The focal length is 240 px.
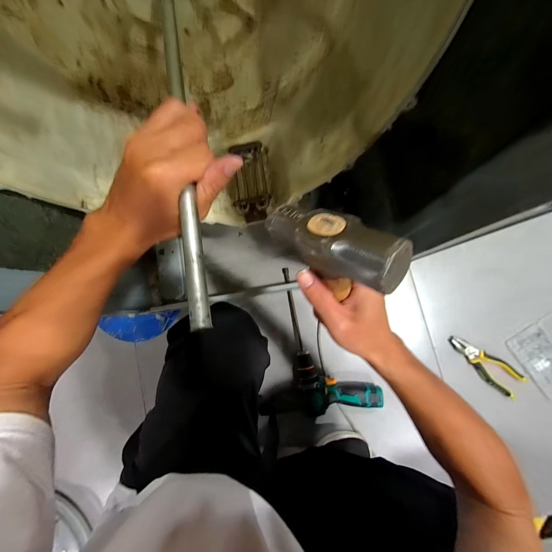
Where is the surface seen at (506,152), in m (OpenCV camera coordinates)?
(0.205, -0.110, 0.217)

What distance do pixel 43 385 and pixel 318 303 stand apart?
283mm

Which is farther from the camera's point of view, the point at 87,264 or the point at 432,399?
the point at 432,399

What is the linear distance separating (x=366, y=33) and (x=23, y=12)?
45.9 centimetres

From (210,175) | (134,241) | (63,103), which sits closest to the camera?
(210,175)

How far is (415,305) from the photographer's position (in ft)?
2.185

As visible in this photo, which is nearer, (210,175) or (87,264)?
(210,175)

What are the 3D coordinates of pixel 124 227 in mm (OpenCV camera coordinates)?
(-125, -40, 201)

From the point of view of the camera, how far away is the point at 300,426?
0.633 m

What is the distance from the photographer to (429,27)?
0.762ft

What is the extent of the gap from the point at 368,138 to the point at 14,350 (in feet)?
1.494

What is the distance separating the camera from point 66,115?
38.7 cm

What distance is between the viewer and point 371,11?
30.6cm

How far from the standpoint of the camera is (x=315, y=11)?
1.194 feet

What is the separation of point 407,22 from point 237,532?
0.523 m

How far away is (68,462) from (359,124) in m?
1.020

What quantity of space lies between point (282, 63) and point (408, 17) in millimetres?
253

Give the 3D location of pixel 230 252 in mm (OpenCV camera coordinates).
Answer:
(-132, -68, 709)

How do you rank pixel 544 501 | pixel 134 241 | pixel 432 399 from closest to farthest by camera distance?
1. pixel 134 241
2. pixel 432 399
3. pixel 544 501

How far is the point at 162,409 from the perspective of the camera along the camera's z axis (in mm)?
331

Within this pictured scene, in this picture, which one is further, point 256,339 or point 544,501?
point 544,501

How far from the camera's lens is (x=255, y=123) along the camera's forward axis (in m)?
0.494

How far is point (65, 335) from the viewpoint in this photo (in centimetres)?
22.7
